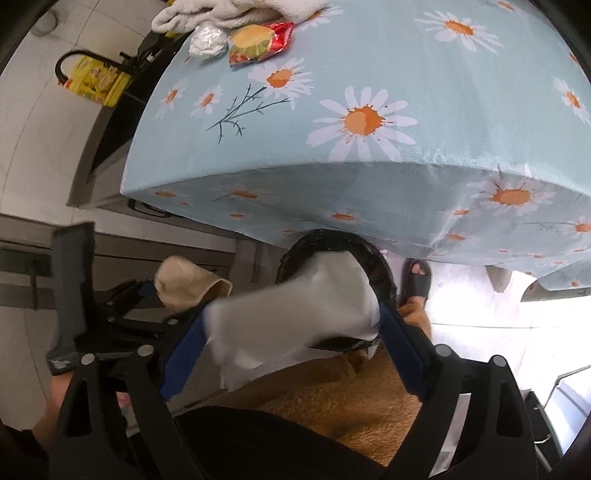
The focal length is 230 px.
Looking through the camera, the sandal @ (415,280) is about 76.2cm away.
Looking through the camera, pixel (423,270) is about 76.3cm away.
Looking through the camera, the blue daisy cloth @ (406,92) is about 8.7cm away.
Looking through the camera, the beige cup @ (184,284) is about 18.5cm away.
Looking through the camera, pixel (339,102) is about 10.4cm away.
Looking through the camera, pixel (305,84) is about 11.6cm away.
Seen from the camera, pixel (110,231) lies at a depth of 58.6cm.
